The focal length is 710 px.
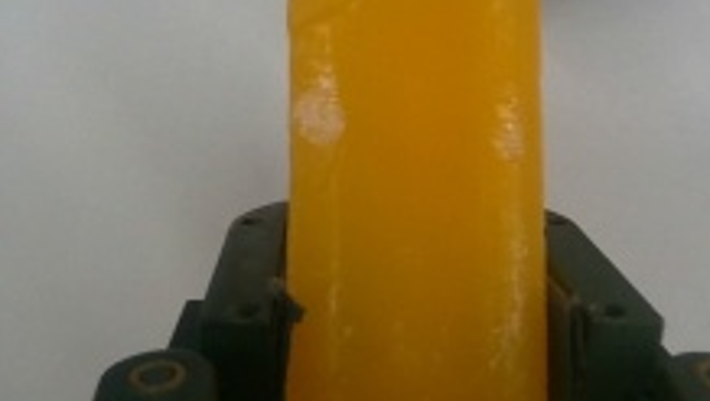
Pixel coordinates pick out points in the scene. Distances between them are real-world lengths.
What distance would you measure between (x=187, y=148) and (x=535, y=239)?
15.2cm

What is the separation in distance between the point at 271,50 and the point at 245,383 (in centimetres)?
15.9

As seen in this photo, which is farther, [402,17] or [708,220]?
[708,220]

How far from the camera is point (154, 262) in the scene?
8.13 inches

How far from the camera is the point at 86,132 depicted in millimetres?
213

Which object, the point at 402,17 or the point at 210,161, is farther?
the point at 210,161

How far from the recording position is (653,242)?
0.208 meters

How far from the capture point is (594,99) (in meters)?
0.216

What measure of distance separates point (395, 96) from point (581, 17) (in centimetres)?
16.2

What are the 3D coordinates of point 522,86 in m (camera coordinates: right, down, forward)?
(0.019, -0.013, 0.080)

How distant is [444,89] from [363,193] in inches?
0.58

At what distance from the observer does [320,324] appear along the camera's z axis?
0.079 m

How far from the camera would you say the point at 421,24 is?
0.079m

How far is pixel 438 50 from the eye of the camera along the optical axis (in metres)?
0.079

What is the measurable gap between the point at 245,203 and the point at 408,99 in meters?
0.137

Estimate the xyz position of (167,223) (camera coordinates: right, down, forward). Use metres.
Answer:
(-0.056, 0.007, 0.209)

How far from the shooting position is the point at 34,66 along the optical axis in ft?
0.712

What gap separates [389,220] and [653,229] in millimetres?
155

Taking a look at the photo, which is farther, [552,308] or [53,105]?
[53,105]

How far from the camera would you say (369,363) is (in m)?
0.078

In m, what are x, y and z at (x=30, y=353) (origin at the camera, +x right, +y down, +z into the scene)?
(-0.094, 0.044, 0.201)
